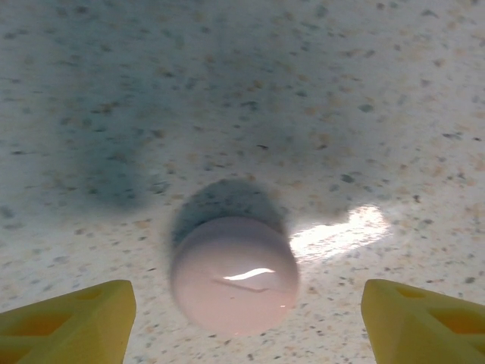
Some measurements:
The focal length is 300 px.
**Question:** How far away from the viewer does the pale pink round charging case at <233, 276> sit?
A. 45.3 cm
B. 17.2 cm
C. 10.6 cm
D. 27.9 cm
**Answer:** C. 10.6 cm

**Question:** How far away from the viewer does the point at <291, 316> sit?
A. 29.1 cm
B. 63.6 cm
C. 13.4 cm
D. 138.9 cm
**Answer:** C. 13.4 cm

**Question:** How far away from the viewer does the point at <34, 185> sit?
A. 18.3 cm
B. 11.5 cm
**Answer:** B. 11.5 cm

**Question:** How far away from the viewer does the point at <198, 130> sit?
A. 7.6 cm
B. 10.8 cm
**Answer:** B. 10.8 cm

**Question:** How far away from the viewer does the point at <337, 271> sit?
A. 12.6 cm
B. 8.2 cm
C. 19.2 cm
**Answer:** A. 12.6 cm

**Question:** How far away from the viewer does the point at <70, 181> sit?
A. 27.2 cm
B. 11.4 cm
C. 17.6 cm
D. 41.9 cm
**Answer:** B. 11.4 cm

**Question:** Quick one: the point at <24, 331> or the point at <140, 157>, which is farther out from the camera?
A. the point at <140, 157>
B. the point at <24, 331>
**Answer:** A. the point at <140, 157>

